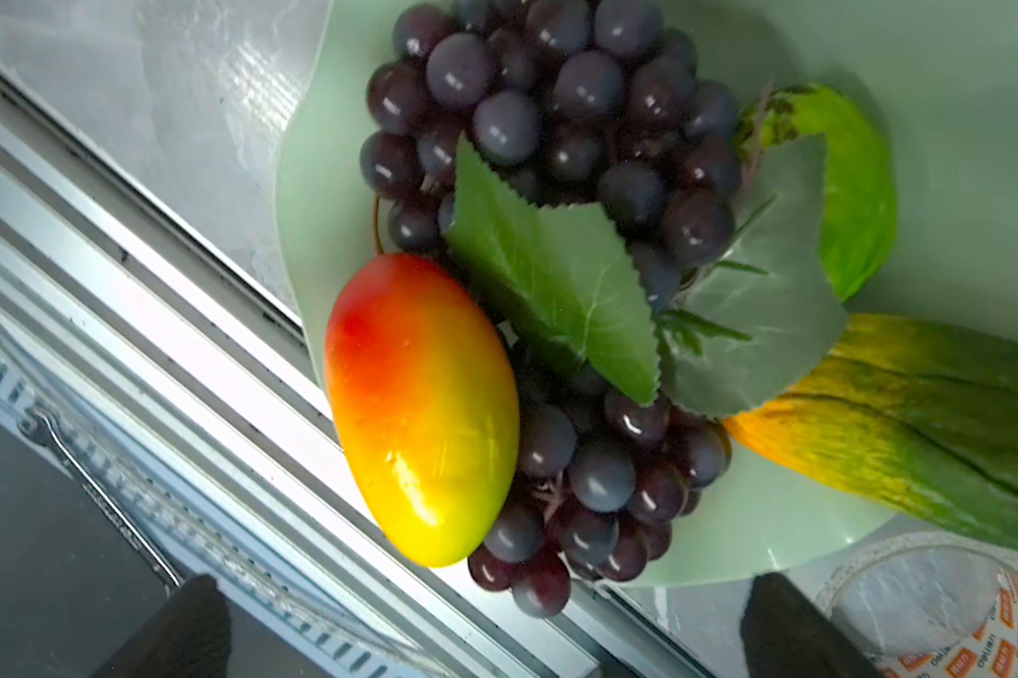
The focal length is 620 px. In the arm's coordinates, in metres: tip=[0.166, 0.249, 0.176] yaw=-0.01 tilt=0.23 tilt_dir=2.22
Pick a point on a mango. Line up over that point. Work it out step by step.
Mango: at (420, 379)
Where the gripper would land: (544, 352)
Offset right in the picture ≈ -0.027 m
Offset up in the picture ≈ 0.008 m (measured in the arm's xy plane; from this camera angle, the point appears below the landing spot)
Picture right, in the arm's axes = (cos(yaw), sin(yaw)) = (cos(-0.01), sin(-0.01)) = (1.000, -0.010)
Picture up, in the arm's axes = (-sin(yaw), cos(yaw)) = (0.010, 1.000)
Move = offset right · picture right + offset up · picture up = -0.027 · (1.000, -0.010) + 0.008 · (0.010, 1.000) = (-0.027, 0.008) m
New position = tip + move = (0.166, 0.249) + (-0.027, 0.008) = (0.139, 0.257) m
Length of the move = √((-0.027)² + 0.008²) = 0.028 m
Already lined up (within 0.02 m)? 0.028 ≥ 0.02, so no
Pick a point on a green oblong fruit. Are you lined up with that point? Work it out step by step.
Green oblong fruit: at (807, 111)
Where the gripper would land: (544, 352)
Offset right in the picture ≈ 0.069 m
Offset up in the picture ≈ 0.064 m
Picture right, in the arm's axes = (cos(yaw), sin(yaw)) = (cos(-0.01), sin(-0.01)) = (1.000, -0.010)
Picture up, in the arm's axes = (-sin(yaw), cos(yaw)) = (0.010, 1.000)
Move = offset right · picture right + offset up · picture up = 0.069 · (1.000, -0.010) + 0.064 · (0.010, 1.000) = (0.070, 0.063) m
New position = tip + move = (0.166, 0.249) + (0.070, 0.063) = (0.236, 0.312) m
Length of the move = √(0.070² + 0.063²) = 0.094 m
Lined up (within 0.02 m)? 0.094 ≥ 0.02, so no
